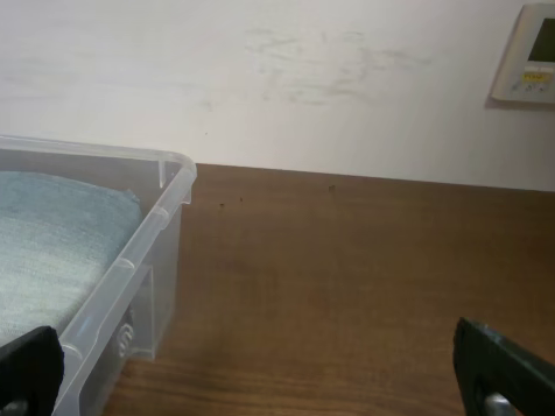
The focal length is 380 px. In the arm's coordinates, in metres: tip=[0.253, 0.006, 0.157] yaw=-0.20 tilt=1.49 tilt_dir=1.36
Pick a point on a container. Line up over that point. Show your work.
Container: at (147, 267)
Going straight down, the gripper lands: below the picture
Gap right in the picture ≈ -0.049 m
Gap up in the picture ≈ 0.100 m
Picture right, in the arm's axes = (cos(yaw), sin(yaw)) = (cos(-0.20), sin(-0.20)) = (0.980, -0.199)
Picture up, in the arm's axes = (-sin(yaw), cos(yaw)) = (0.199, 0.980)
Move = gap right × picture right + gap up × picture up = -0.049 × (0.980, -0.199) + 0.100 × (0.199, 0.980) = (-0.028, 0.108) m
Target = tip + move = (0.253, 0.006) + (-0.028, 0.108) = (0.225, 0.114) m
Distance to move = √((-0.028)² + 0.108²) = 0.112 m
Lined up before moving (within 0.02 m)? 0.112 ≥ 0.02, so no
